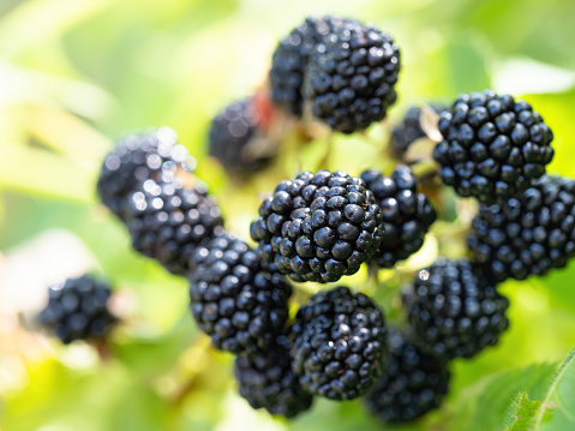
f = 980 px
Relative to the camera, the blackberry at pixel x=318, y=226 sits at a depth of 16.4 centimeters.
Between the spot at x=275, y=365 and the spot at x=573, y=111, the greater distance from the camera belongs to the spot at x=573, y=111.
The spot at x=65, y=294 is at a depth of 22.5 centimeters.
The image puts the spot at x=514, y=227 at a depth of 17.8 centimeters.
